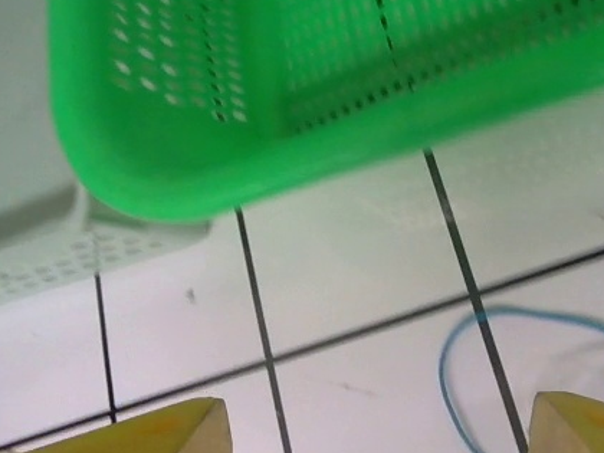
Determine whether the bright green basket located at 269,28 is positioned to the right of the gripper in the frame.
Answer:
no
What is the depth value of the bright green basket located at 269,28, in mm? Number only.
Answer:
290
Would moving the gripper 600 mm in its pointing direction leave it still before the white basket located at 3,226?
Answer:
no
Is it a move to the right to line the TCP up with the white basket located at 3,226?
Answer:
no
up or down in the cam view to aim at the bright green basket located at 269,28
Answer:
up
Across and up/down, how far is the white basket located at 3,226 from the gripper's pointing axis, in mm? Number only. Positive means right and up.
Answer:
[-231, -93]
